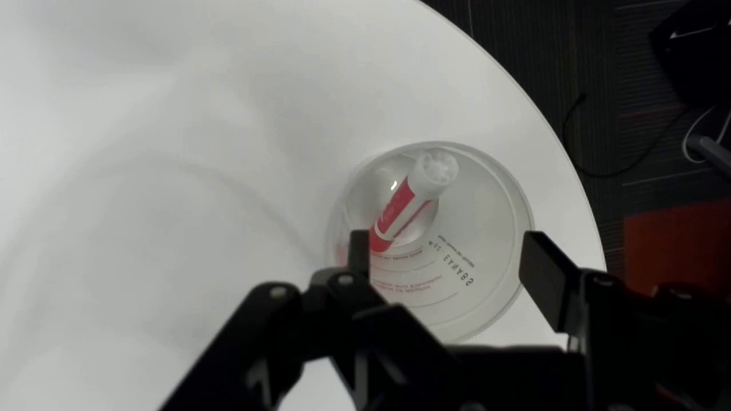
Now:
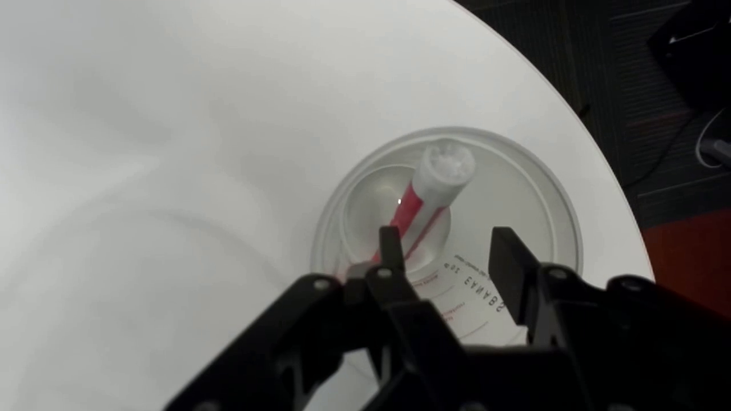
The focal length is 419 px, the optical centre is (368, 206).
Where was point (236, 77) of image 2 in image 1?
[262, 81]
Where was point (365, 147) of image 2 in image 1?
[369, 148]
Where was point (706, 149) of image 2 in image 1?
[692, 144]
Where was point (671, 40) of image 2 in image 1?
[672, 35]
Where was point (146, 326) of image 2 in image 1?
[175, 288]
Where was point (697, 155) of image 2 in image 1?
[683, 149]
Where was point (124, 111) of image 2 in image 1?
[163, 105]
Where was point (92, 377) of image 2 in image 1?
[128, 327]
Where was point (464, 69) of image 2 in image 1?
[460, 85]
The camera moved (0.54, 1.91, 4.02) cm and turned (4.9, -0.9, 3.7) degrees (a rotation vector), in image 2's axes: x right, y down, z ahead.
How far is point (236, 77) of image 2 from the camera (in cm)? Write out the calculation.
Same point in image 1: (262, 81)
Lens distortion: small
Without the rotation = (262, 81) rotated by (-4.9, 0.9, -3.7) degrees = (265, 126)
Disparity in y = 126 − 77 = 49 px
Pixels from centre = 126 − 206 = -80 px
Depth = (focal length × move down − pixels from centre × move ahead) / disparity = (419 × 1.91 − (-80) × 4.02) / 49 = (800.29 − (-321.6)) / 49 = 1121.89 / 49 = 22.9 cm
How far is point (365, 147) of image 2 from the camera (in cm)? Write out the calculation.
Same point in image 1: (369, 148)
Lens distortion: small
Without the rotation = (369, 148) rotated by (-4.9, 0.9, -3.7) degrees = (373, 184)
Disparity in y = 184 − 147 = 37 px
Pixels from centre = 184 − 206 = -22 px
Depth = (focal length × move down − pixels from centre × move ahead) / disparity = (419 × 1.91 − (-22) × 4.02) / 37 = (800.29 − (-88.44)) / 37 = 888.73 / 37 = 24.0 cm
